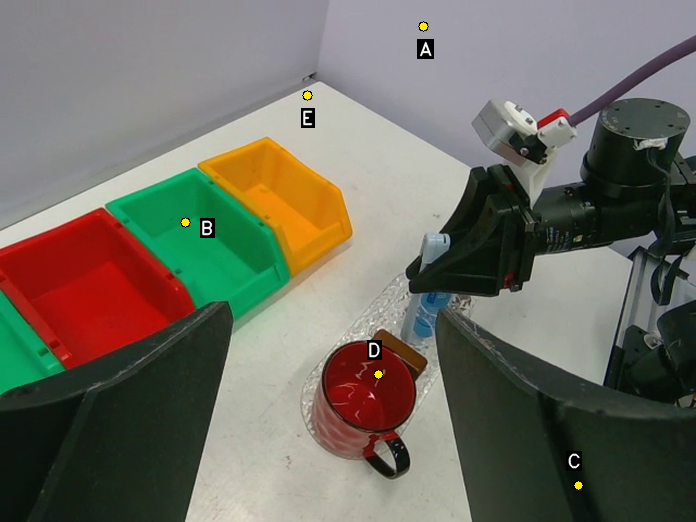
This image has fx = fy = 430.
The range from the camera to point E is 34 inches.
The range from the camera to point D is 17 inches.
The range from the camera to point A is 30 inches.
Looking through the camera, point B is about 22 inches away.
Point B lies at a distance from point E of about 17 inches.
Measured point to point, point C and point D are 15 inches apart.
